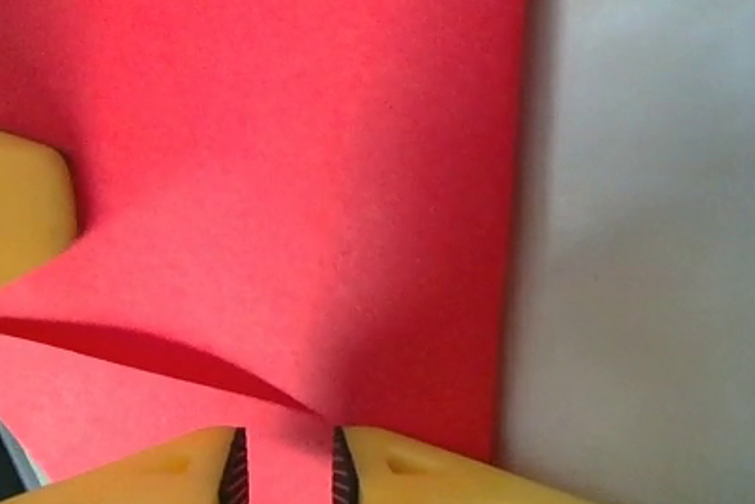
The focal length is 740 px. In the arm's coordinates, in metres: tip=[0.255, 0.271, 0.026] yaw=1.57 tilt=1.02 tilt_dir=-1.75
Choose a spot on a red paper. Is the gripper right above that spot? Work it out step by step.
Red paper: pixel (251, 27)
Where the gripper would land: (328, 447)
Error right in the image ~ -0.011 m
Error up in the image ~ 0.053 m
Image right, in the arm's axes = (cos(yaw), sin(yaw)) = (cos(1.57), sin(1.57)) = (0.001, 1.000)
Image up, in the arm's axes = (-sin(yaw), cos(yaw)) = (-1.000, 0.001)
Move = error right * image right + error up * image up = -0.011 * (0.001, 1.000) + 0.053 * (-1.000, 0.001) = (-0.053, -0.011) m
Target = tip + move = (0.255, 0.271) + (-0.053, -0.011) = (0.202, 0.260) m
Distance to move = sqrt((-0.053)**2 + (-0.011)**2) = 0.054 m
Lined up (within 0.02 m)? 0.054 >= 0.02, so no
